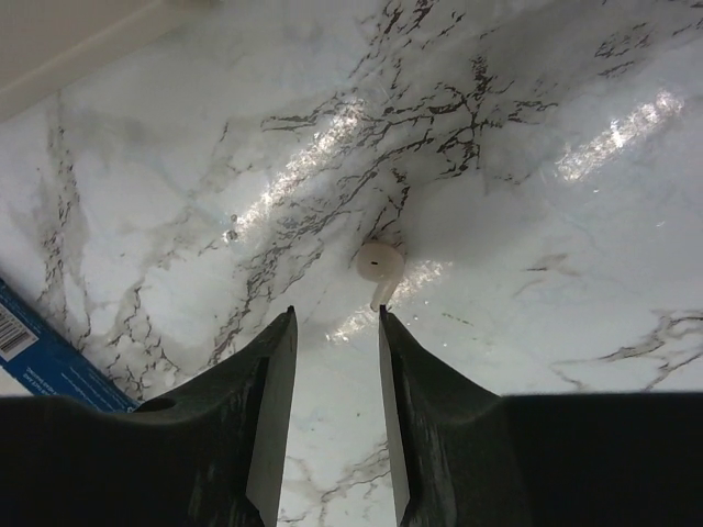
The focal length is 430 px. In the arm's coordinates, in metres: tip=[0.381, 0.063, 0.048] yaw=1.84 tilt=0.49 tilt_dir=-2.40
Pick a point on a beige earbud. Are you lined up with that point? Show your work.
Beige earbud: pixel (379, 262)
Spot straight below the gripper: (358, 279)
Gap right in the image: about 0.009 m
Gap up in the image: about 0.009 m
Image right, in the arm's axes = (cos(yaw), sin(yaw)) = (cos(1.84), sin(1.84)) = (-0.266, 0.964)
Image up, in the arm's axes = (-sin(yaw), cos(yaw)) = (-0.964, -0.266)
Move = gap right * image right + gap up * image up = 0.009 * (-0.266, 0.964) + 0.009 * (-0.964, -0.266) = (-0.011, 0.006) m
New position = tip + move = (0.381, 0.063) + (-0.011, 0.006) = (0.370, 0.069) m
Length of the move = sqrt((-0.011)^2 + 0.006^2) = 0.013 m
Lined up (within 0.02 m)? 0.013 < 0.02, so yes
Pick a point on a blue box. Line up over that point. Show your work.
Blue box: pixel (37, 357)
Spot straight below the gripper: (358, 279)
Gap right in the image: about -0.164 m
Gap up in the image: about -0.052 m
Image right, in the arm's axes = (cos(yaw), sin(yaw)) = (cos(1.84), sin(1.84)) = (-0.266, 0.964)
Image up, in the arm's axes = (-sin(yaw), cos(yaw)) = (-0.964, -0.266)
Move = gap right * image right + gap up * image up = -0.164 * (-0.266, 0.964) + (-0.052) * (-0.964, -0.266) = (0.094, -0.144) m
New position = tip + move = (0.381, 0.063) + (0.094, -0.144) = (0.475, -0.081) m
Length of the move = sqrt(0.094^2 + (-0.144)^2) = 0.172 m
Lined up already (within 0.02 m)? 0.172 >= 0.02, so no
